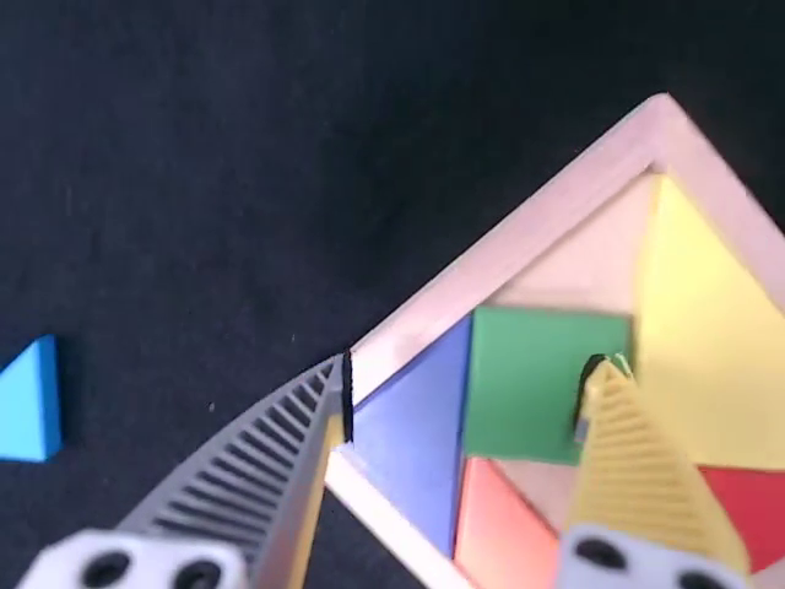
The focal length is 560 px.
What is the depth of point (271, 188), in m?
0.135
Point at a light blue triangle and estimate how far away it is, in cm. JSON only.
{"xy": [31, 398], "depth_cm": 14.7}
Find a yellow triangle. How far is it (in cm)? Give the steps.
Pixel: (712, 319)
Edges: (708, 225), (708, 465)
Apparent span = 465 - 225 = 240 px
Physical span ~ 5.8 cm
Distance from the camera = focal length * physical span / apparent span = 560 * 5.8 / 240 = 13.5 cm
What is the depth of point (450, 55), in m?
0.121
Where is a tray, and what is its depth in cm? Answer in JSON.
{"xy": [552, 198], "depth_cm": 12.3}
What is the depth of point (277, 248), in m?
0.139
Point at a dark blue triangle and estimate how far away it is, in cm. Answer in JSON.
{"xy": [411, 423], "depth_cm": 13.9}
